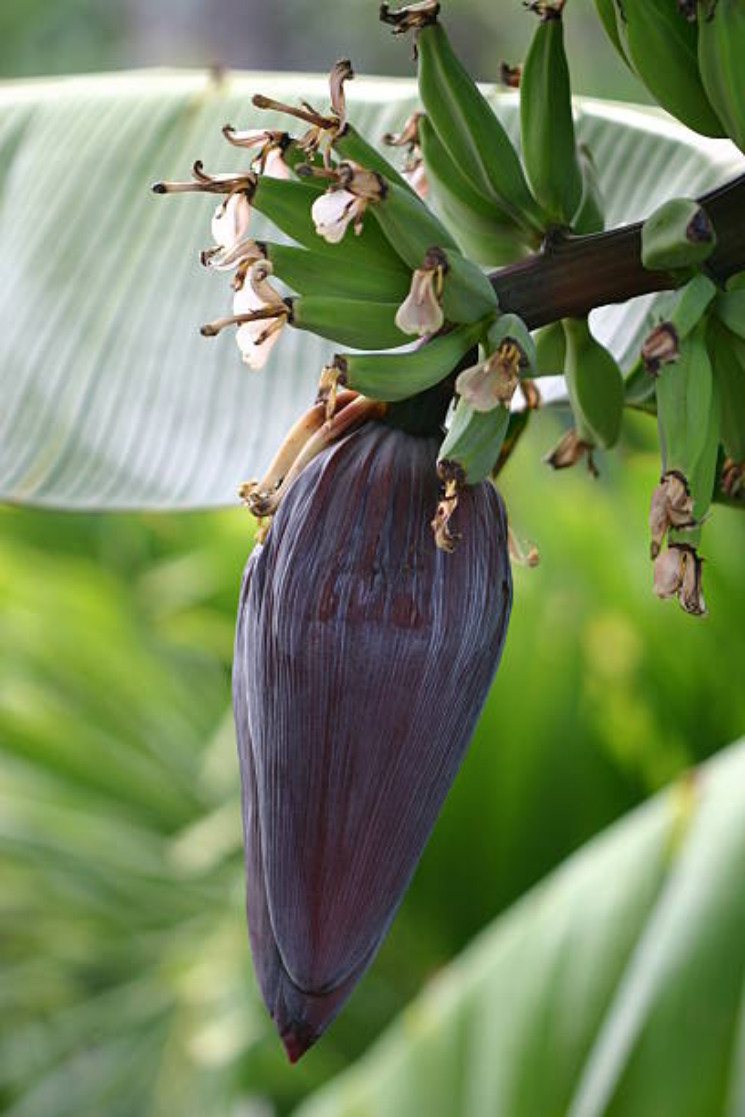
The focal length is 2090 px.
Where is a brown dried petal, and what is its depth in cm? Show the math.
Location: (692, 584)
Edges: (691, 548), (694, 615)
Size in pixels = sqrt((694 - 691)**2 + (615 - 548)**2) = 67 px
Actual size ~ 2.3 cm
Depth = focal length * actual size / size in pixels = 2090 * 2.3 / 67 = 71.7 cm
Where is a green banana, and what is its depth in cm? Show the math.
Location: (472, 128)
Edges: (419, 31), (534, 232)
Size in pixels = sqrt((534 - 419)**2 + (232 - 31)**2) = 232 px
Actual size ~ 9.1 cm
Depth = focal length * actual size / size in pixels = 2090 * 9.1 / 232 = 82.0 cm
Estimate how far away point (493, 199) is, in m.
0.83
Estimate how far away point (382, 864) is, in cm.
69.1
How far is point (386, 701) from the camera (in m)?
0.68
